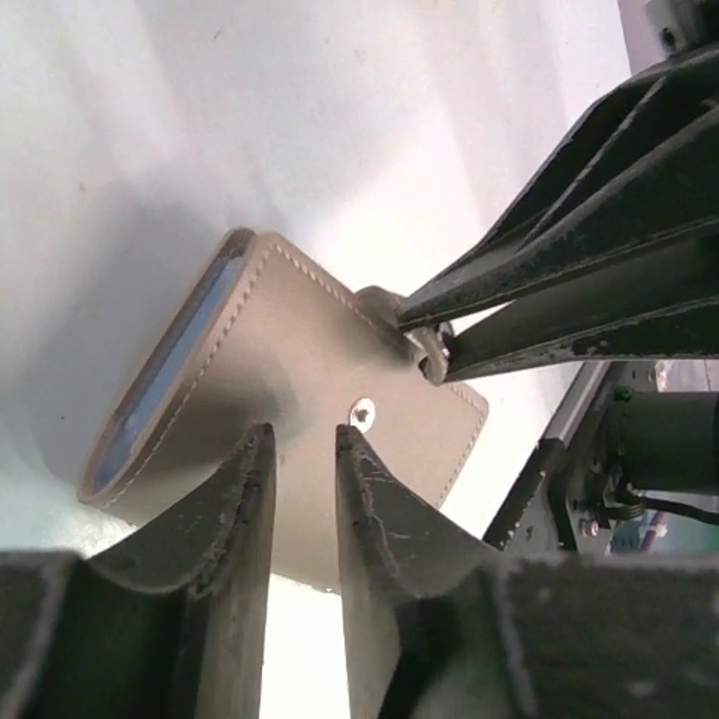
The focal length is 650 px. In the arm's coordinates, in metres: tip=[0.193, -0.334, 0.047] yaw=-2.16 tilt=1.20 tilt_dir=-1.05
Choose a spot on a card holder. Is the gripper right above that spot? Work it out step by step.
Card holder: at (277, 352)
Where the gripper would land: (195, 438)
Gap right in the picture ≈ -0.006 m (measured parallel to the ground, though from here the point appears right of the landing spot)
Gap up in the picture ≈ 0.020 m
Picture right, in the arm's axes = (cos(yaw), sin(yaw)) = (cos(-2.16), sin(-2.16)) = (-0.556, -0.831)
Picture up, in the arm's axes = (-sin(yaw), cos(yaw)) = (0.831, -0.556)
Move = gap right × picture right + gap up × picture up = -0.006 × (-0.556, -0.831) + 0.020 × (0.831, -0.556) = (0.020, -0.006) m
New position = tip + move = (0.193, -0.334) + (0.020, -0.006) = (0.213, -0.340) m
Length of the move = √(0.020² + (-0.006)²) = 0.021 m
Lined up (within 0.02 m)? 0.021 ≥ 0.02, so no
